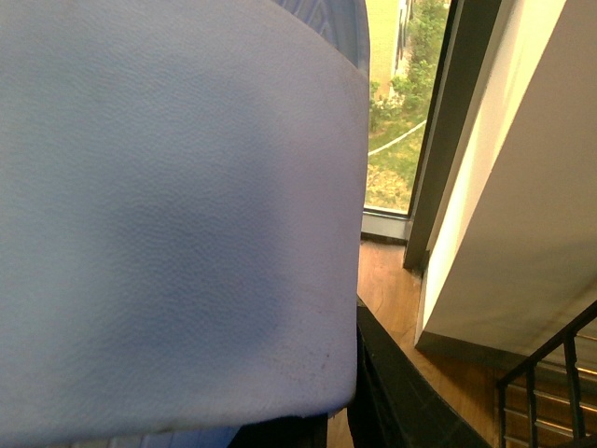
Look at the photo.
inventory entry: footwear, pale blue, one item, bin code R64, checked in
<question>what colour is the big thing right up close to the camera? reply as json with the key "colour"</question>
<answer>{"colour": "pale blue"}</answer>
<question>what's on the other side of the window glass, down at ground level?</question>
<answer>grass and plants</answer>
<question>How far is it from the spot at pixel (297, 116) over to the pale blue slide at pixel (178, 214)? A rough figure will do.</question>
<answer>roughly 28 millimetres</answer>
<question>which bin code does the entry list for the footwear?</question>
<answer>the bin code listed is R64.</answer>
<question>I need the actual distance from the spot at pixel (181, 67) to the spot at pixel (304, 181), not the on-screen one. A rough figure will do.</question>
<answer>It's about 28 millimetres.</answer>
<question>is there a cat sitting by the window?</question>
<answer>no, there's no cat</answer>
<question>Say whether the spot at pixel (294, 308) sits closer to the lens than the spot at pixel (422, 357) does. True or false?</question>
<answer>True.</answer>
